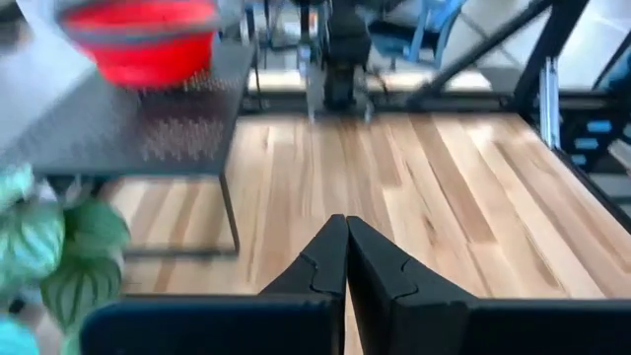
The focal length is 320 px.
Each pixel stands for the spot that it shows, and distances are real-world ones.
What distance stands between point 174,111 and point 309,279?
0.351 m

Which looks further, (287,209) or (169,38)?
(287,209)

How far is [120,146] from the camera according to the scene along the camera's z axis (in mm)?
313

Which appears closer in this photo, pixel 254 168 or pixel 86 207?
pixel 86 207

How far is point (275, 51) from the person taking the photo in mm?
2462

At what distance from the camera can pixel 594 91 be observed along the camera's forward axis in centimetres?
67.5

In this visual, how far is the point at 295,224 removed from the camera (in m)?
0.424

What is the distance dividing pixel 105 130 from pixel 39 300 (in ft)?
0.551

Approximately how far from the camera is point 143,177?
29.5 centimetres

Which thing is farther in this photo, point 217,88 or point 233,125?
point 217,88

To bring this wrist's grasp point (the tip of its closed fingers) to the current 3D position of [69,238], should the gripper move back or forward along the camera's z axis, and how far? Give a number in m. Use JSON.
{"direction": "forward", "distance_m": 0.154}

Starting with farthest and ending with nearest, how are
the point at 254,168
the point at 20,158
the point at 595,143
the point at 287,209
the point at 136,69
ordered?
the point at 595,143, the point at 254,168, the point at 287,209, the point at 136,69, the point at 20,158

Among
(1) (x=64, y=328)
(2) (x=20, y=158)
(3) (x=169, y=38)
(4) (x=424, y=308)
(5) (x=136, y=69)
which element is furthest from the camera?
(5) (x=136, y=69)

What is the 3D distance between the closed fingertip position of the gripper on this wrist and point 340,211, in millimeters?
334

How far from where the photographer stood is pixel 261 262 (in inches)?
14.92

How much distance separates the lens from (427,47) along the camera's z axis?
6.280 feet

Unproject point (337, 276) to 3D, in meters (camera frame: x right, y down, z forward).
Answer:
(0.004, 0.020, 0.066)

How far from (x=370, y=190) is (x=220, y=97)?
0.244 m

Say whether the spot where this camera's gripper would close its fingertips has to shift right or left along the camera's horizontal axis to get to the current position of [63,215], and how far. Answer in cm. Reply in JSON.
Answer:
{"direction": "left", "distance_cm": 21.8}

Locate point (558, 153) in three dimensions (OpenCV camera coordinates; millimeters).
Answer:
(420, -47, 552)

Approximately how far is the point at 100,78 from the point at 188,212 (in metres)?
0.210

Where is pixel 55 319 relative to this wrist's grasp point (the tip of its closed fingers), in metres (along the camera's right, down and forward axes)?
(-0.217, 0.090, 0.140)

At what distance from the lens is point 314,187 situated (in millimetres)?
476

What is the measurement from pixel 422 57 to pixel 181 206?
6.243 ft

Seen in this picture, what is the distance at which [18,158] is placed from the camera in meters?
0.295

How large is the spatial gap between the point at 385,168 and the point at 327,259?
1.489 feet

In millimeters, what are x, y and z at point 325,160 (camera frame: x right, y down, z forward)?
(13, -33, 525)
